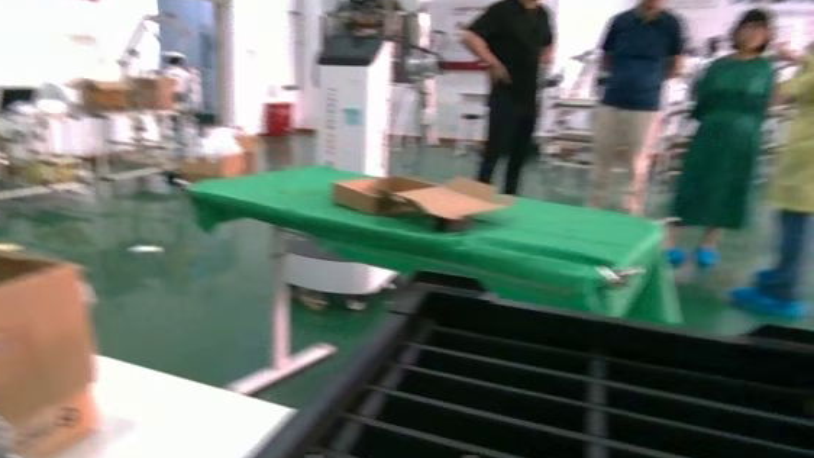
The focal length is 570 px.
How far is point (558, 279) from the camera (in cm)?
102.9
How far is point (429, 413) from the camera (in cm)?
37.3
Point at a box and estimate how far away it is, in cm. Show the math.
Location: (452, 202)
Edge pixels: (333, 198), (511, 202)
Apparent span = sqrt((511 - 333)^2 + (202 - 198)^2) = 178 px
True span ≈ 44.7 cm
Depth = focal length * true span / apparent span = 570 * 44.7 / 178 = 143.1 cm
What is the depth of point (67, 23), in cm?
509.0
